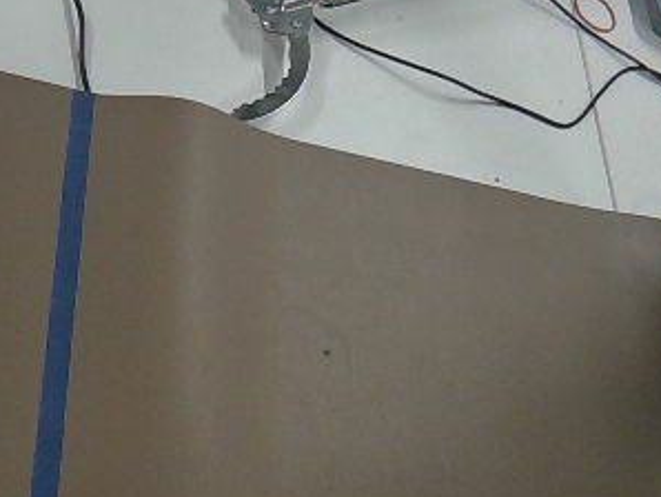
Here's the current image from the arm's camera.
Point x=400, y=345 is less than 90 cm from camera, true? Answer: Yes
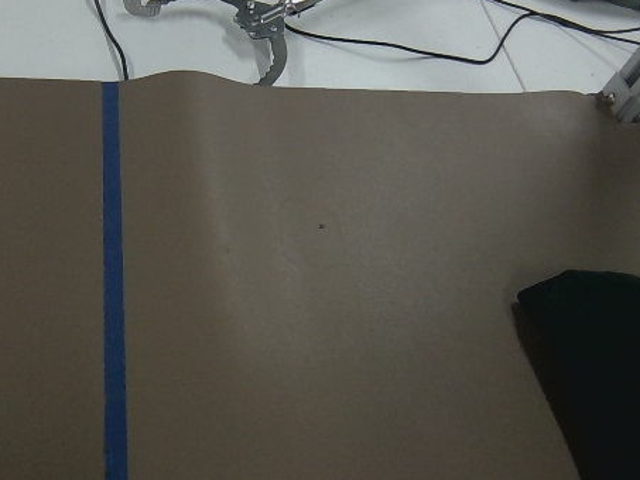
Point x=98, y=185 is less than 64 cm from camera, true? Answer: Yes
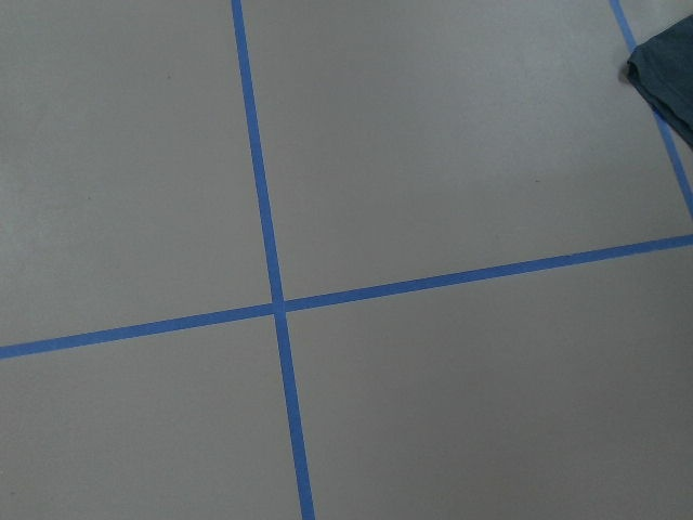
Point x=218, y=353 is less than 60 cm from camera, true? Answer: Yes
